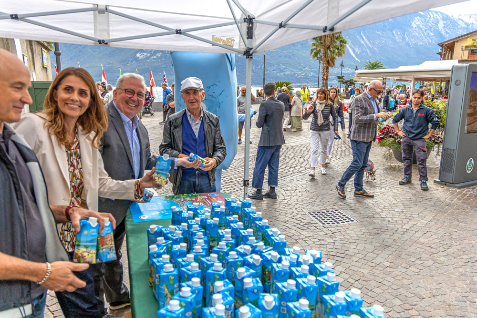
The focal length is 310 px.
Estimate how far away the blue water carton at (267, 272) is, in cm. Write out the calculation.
Opposite edges: (271, 250), (270, 292)
True size ~ 19.8 cm
Size in pixels = sqrt((271 - 270)**2 + (292 - 250)**2) = 42 px
Depth = focal length * true size / size in pixels = 310 * 19.8 / 42 = 146.1 cm
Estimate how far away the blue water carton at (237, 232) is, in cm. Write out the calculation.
Opposite edges: (237, 222), (237, 245)
True size ~ 13.9 cm
Size in pixels = 245 - 222 = 23 px
Depth = focal length * true size / size in pixels = 310 * 13.9 / 23 = 187.3 cm
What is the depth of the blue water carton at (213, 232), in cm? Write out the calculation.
Opposite edges: (213, 218), (211, 249)
True size ~ 18.7 cm
Size in pixels = sqrt((213 - 211)**2 + (249 - 218)**2) = 31 px
Depth = focal length * true size / size in pixels = 310 * 18.7 / 31 = 187.0 cm
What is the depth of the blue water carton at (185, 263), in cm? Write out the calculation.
Opposite edges: (176, 265), (193, 256)
True size ~ 9.3 cm
Size in pixels = sqrt((193 - 176)**2 + (265 - 256)**2) = 19 px
Depth = focal length * true size / size in pixels = 310 * 9.3 / 19 = 151.7 cm
